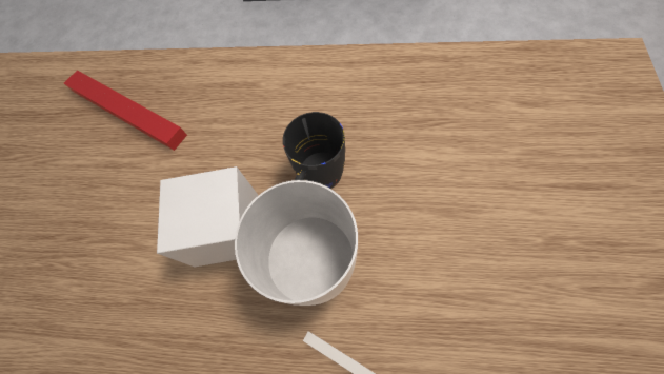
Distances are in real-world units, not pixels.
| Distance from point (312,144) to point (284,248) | 15.3 centimeters |
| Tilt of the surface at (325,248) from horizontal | 0 deg |
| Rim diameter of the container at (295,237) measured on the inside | 12.2 centimeters |
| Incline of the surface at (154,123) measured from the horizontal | 0 deg |
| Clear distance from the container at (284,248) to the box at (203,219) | 0.5 centimeters |
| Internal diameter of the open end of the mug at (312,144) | 7.5 centimeters |
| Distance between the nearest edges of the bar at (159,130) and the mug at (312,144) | 19.8 centimeters |
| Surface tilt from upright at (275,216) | 3 deg |
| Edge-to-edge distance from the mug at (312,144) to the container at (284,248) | 0.6 centimeters |
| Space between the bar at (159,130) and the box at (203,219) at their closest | 10.7 centimeters |
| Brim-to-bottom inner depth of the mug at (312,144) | 9.4 centimeters |
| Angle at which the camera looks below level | 67 deg |
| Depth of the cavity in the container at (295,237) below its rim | 11.5 centimeters |
